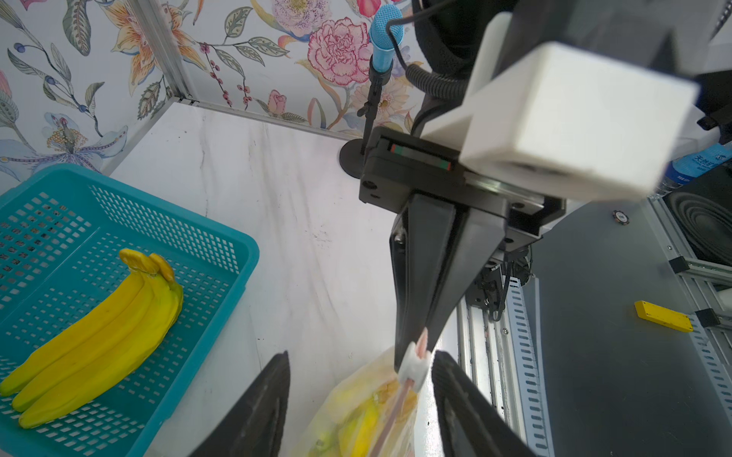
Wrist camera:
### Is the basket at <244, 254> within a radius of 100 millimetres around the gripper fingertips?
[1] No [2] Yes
1

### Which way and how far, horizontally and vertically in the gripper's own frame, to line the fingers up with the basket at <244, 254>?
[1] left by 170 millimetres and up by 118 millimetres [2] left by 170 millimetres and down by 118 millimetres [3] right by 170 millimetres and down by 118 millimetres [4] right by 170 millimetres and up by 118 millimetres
2

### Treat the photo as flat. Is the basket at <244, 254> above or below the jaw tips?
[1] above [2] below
1

